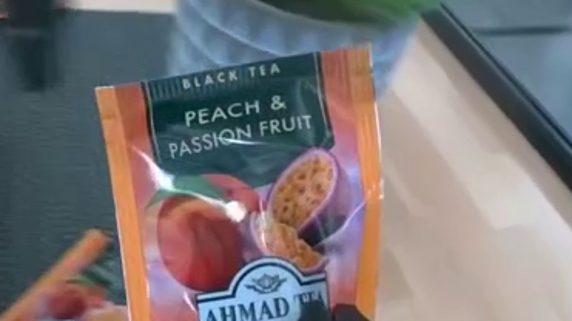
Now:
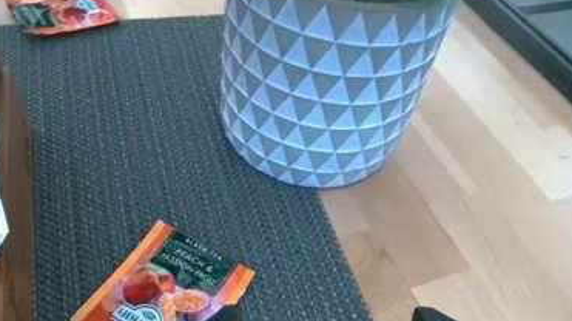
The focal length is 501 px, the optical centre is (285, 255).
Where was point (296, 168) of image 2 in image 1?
hidden
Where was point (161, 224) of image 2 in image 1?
[94, 232]
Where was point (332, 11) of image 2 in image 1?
[285, 26]
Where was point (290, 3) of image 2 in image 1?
[242, 15]
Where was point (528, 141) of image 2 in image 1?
[477, 167]
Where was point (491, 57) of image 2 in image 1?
[447, 80]
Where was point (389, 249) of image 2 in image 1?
hidden
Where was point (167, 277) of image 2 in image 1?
[95, 291]
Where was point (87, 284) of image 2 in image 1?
[5, 296]
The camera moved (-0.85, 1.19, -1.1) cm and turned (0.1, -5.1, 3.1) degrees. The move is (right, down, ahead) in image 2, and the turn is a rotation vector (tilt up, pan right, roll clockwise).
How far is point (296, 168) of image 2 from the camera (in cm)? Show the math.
Match in image 1: hidden, so can't triangulate
Estimated depth ≈ 32.1 cm
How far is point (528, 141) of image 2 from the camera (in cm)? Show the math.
Match in image 1: (477, 167)
Lens distortion: small
Corrected for the turn = (477, 167) rotated by (-0.1, 5.1, -3.1) degrees = (525, 153)
Shift in y = 153 − 141 = 12 px
Pixels from centre = 153 − 255 = -102 px
Depth = (focal length × move down − pixels from centre × move ahead) ÷ shift = (501 × 1.19 − (-102) × (-1.1)) ÷ 12 = (596.19 − 112.2) ÷ 12 = 483.99 ÷ 12 = 40.3 cm
